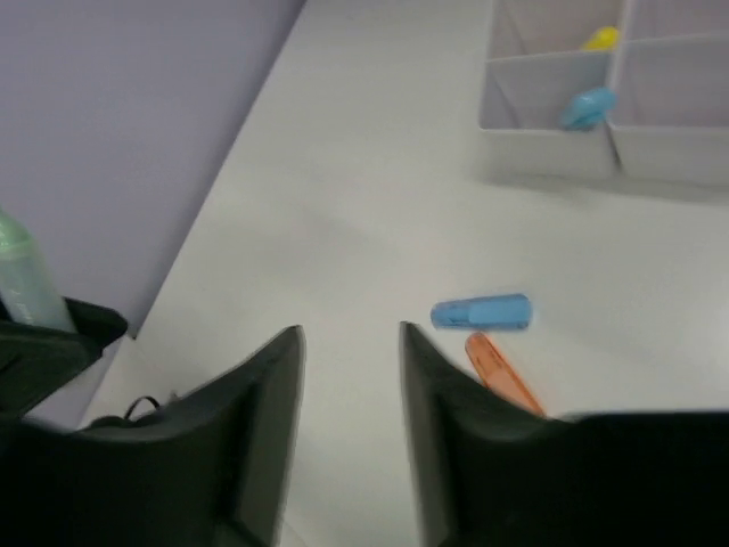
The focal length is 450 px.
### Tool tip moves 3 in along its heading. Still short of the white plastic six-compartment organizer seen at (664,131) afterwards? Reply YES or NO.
YES

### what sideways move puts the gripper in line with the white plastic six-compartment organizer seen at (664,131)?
Approximately 18.6 cm to the right.

